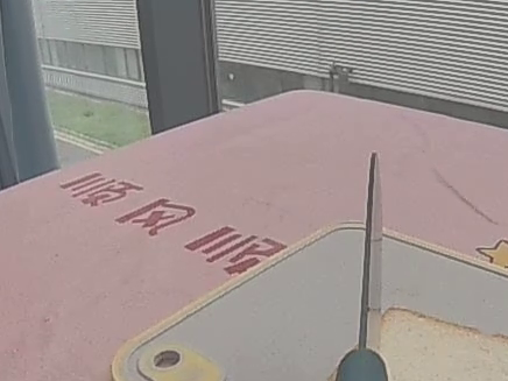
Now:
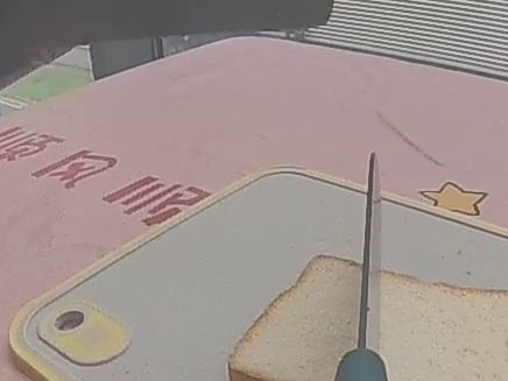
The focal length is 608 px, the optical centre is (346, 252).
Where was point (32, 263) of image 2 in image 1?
[124, 305]
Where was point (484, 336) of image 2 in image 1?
out of view
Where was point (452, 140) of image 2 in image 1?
[504, 199]
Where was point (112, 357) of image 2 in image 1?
out of view
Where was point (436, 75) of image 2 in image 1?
[487, 133]
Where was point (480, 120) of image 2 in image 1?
out of view
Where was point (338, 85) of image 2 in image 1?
[396, 142]
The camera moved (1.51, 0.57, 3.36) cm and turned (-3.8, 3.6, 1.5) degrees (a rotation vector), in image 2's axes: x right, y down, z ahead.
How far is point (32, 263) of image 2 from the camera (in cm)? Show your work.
Match in image 1: (124, 305)
Lens distortion: too large to triangulate
Depth ≈ 28.6 cm
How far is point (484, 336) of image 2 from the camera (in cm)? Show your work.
Match in image 1: out of view, so can't triangulate
Depth ≈ 22.1 cm
